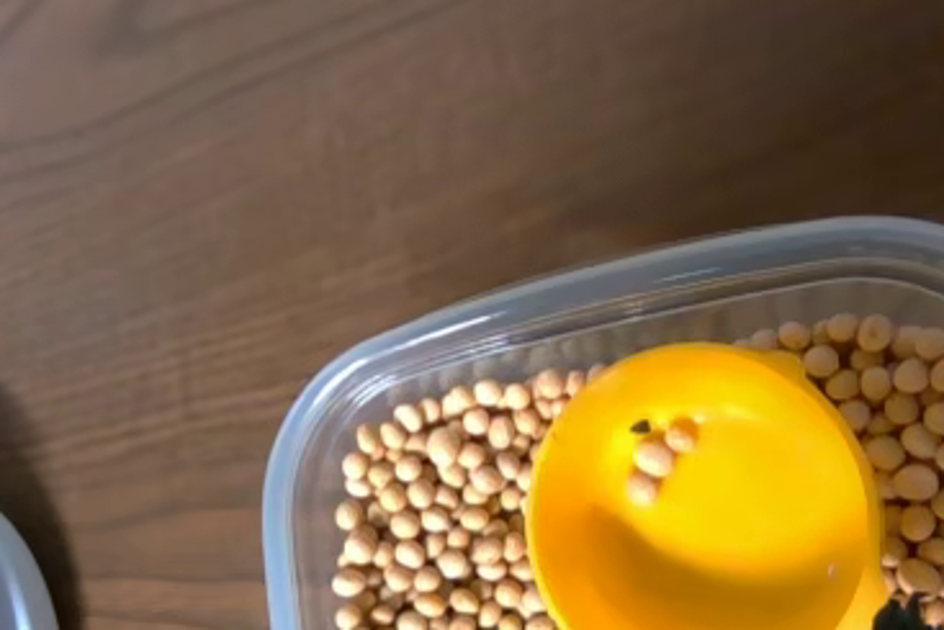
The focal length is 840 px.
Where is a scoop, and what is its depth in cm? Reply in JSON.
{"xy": [716, 592], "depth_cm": 17.1}
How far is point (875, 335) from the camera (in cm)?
15.9
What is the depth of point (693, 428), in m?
0.177
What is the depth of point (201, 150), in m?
0.306
